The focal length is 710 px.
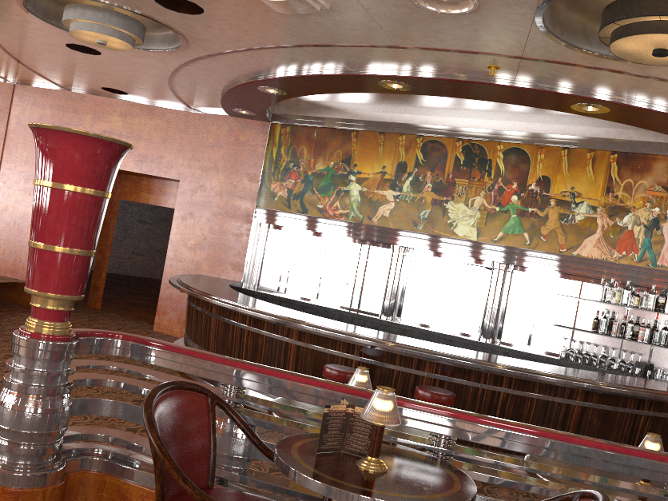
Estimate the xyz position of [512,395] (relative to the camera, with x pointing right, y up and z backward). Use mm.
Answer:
(1612, -1315, -6442)

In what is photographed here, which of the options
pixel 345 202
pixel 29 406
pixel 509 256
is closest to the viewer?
pixel 29 406

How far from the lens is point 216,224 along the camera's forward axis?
36.0 ft

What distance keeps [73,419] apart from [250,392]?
208 cm

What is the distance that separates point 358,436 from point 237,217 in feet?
29.0

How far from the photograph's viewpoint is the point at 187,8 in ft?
23.0

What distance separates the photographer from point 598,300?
8.50 meters

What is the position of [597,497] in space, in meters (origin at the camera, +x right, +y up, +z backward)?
(0.75, -0.71, -2.05)

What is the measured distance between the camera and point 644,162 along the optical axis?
333 inches

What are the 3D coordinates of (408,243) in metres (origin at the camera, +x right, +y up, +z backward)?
(1.02, 0.10, -9.72)

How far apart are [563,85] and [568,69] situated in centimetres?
47

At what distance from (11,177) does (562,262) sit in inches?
343

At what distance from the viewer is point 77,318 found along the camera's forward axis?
11098mm

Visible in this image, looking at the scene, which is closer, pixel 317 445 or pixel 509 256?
pixel 317 445

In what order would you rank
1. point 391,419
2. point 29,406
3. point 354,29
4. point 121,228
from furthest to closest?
point 121,228, point 354,29, point 29,406, point 391,419

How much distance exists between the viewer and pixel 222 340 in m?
7.85

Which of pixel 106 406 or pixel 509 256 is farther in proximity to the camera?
pixel 509 256

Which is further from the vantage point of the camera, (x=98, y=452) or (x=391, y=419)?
(x=98, y=452)

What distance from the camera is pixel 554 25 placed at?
17.0ft

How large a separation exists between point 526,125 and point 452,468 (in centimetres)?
739

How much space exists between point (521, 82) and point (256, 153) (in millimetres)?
5238

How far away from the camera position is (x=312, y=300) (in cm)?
1057

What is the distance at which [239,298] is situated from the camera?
8.00 meters
